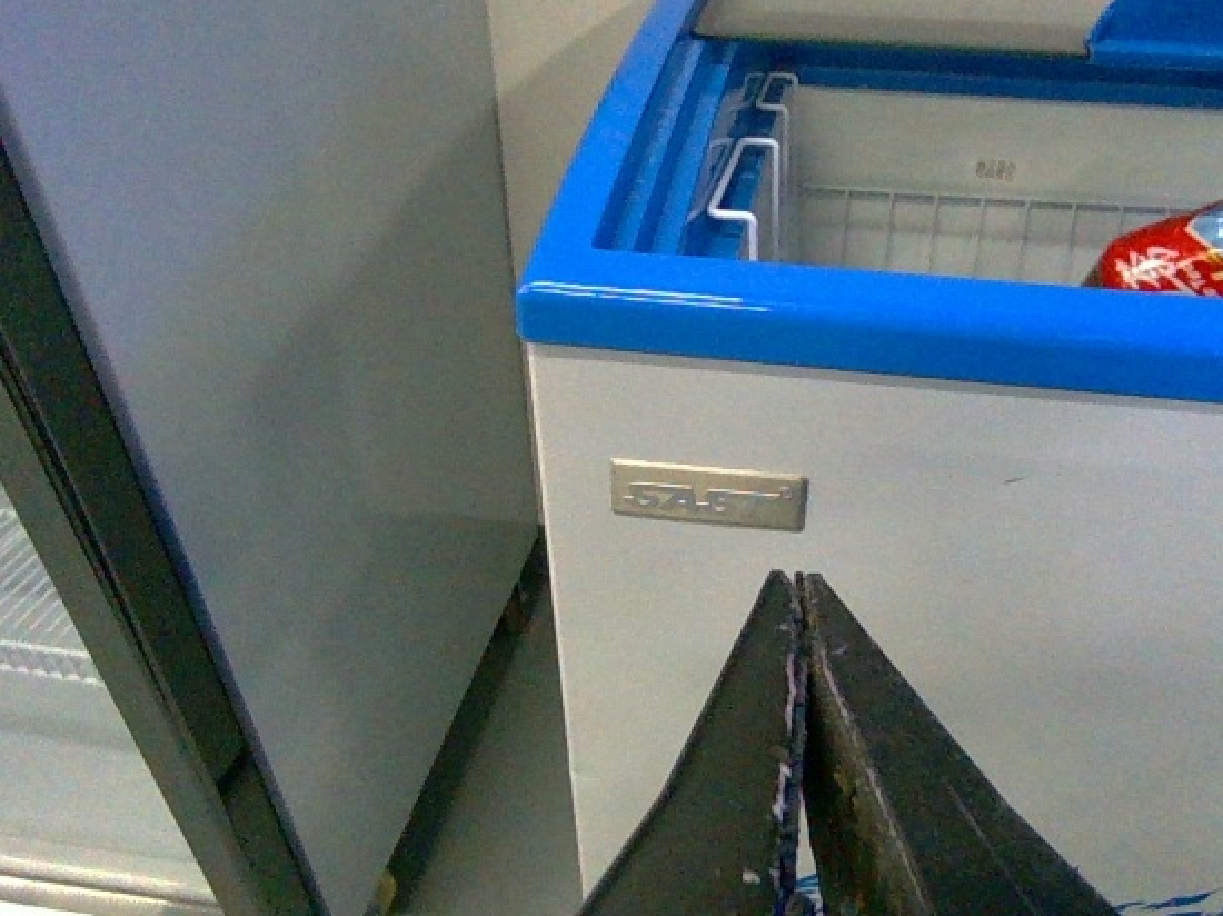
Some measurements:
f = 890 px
the nameplate real-world length:
6.8 cm
